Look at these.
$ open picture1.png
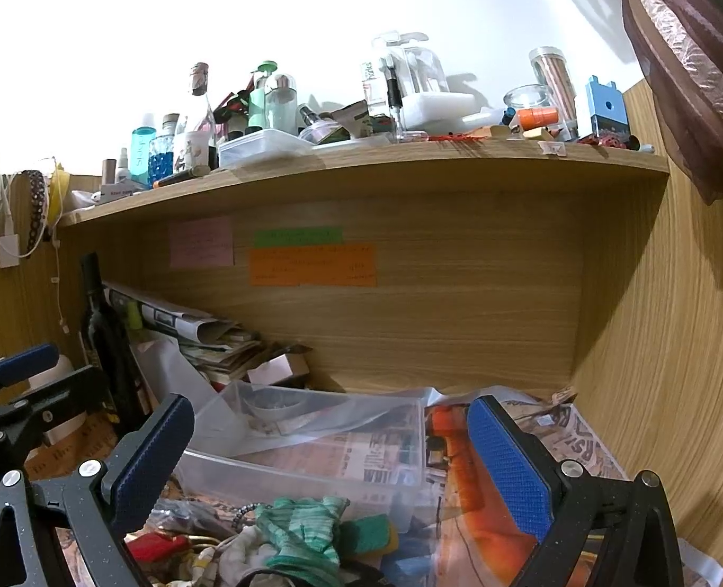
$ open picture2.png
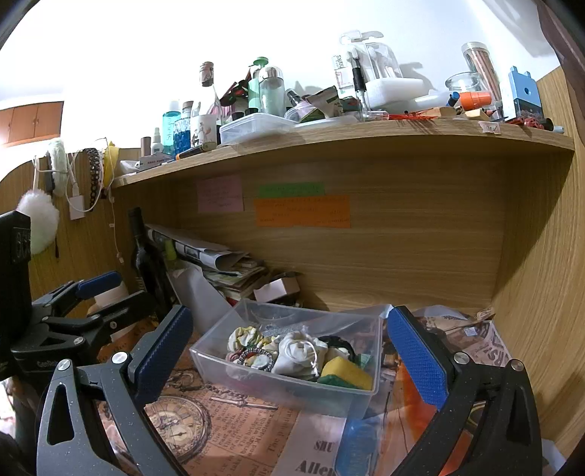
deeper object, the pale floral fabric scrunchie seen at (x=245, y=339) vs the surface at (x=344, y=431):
the pale floral fabric scrunchie seen at (x=245, y=339)
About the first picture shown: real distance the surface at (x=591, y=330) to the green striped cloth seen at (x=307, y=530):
42 centimeters
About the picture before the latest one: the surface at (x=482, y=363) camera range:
46 centimeters
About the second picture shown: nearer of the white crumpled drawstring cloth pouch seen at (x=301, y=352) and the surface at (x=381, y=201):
the white crumpled drawstring cloth pouch seen at (x=301, y=352)
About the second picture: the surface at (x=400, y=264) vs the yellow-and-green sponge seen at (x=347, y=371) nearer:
the yellow-and-green sponge seen at (x=347, y=371)
